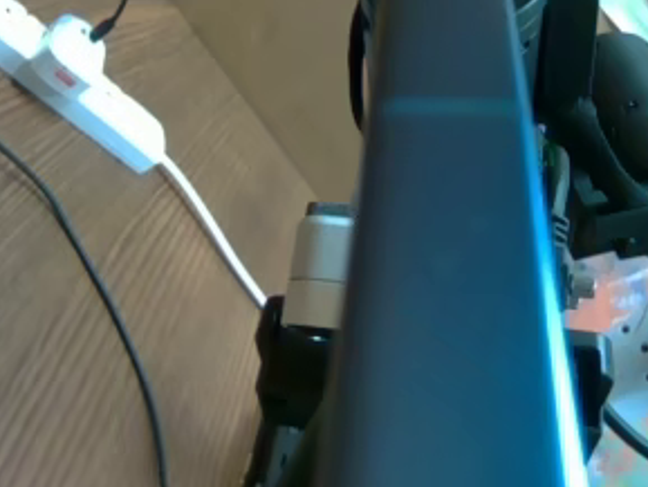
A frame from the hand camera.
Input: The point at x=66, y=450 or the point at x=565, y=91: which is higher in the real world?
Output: the point at x=565, y=91
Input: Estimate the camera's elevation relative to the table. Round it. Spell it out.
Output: thirty-six centimetres
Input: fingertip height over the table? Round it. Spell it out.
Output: thirty-two centimetres
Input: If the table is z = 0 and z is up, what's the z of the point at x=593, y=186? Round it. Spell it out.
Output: thirty-five centimetres
